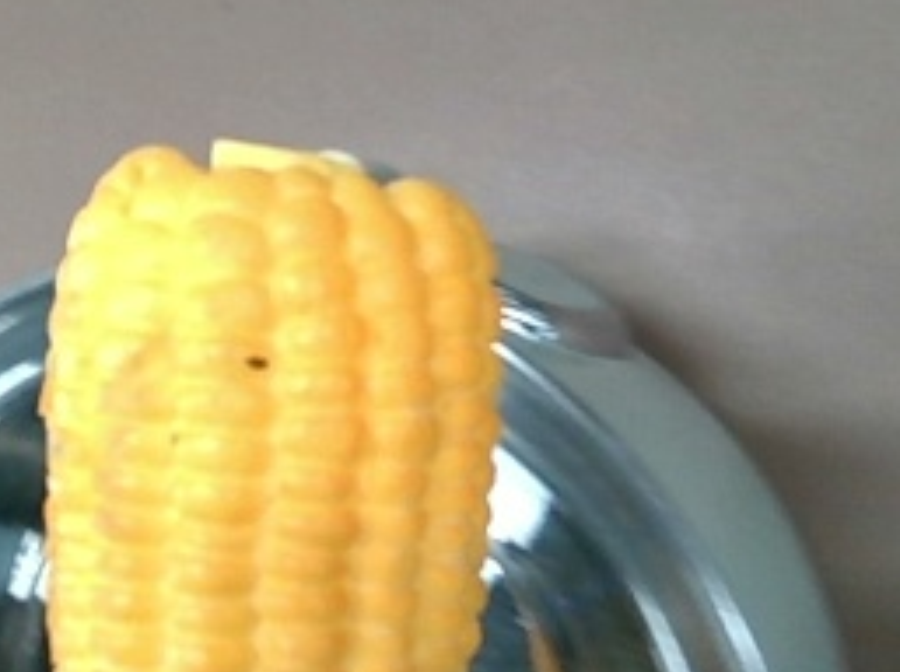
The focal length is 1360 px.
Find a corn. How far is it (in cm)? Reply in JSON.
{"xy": [271, 372], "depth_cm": 12.2}
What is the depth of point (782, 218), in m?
0.363
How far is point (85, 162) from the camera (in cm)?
44.2
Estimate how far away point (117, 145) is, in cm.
43.8
